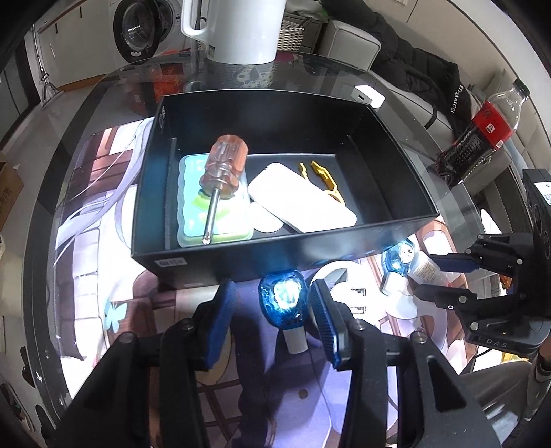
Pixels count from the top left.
[INFO] point (350, 139) to point (381, 291) depth separation (inches): 1.1
[INFO] estimated depth of point (148, 133) (inches): 7.3
[INFO] true distance point (381, 291) to point (148, 133) (inches): 11.0
[INFO] more remote of point (184, 134) and point (116, 321): point (184, 134)
[INFO] Euclidean distance point (153, 277) to point (116, 321) (inches): 1.8
[INFO] point (228, 299) z-depth (inches): 4.1
